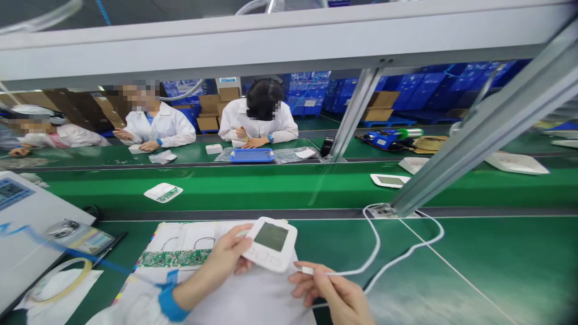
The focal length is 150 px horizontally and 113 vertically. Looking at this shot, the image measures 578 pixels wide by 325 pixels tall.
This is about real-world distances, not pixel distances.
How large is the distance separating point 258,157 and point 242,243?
0.523m

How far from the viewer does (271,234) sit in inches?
12.26

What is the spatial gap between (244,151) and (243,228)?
57.3cm

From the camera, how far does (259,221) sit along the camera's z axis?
34.1 cm

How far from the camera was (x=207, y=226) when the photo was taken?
0.345 meters

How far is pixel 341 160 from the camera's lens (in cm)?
77.8

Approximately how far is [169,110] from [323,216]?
1172mm

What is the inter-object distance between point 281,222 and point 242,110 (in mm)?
865

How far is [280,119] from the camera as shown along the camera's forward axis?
38.28 inches

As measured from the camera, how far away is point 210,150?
75.6 cm

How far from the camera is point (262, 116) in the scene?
701 mm

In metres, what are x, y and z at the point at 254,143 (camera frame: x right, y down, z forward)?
(-0.211, -0.153, 0.877)

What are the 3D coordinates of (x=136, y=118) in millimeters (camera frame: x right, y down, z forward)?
(-1024, -408, 760)

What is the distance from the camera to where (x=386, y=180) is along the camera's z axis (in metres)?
0.669

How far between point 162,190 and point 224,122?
0.646 metres

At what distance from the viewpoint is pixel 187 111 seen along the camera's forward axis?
9.044ft

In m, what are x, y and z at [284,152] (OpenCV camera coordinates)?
(-0.033, -0.075, 0.815)
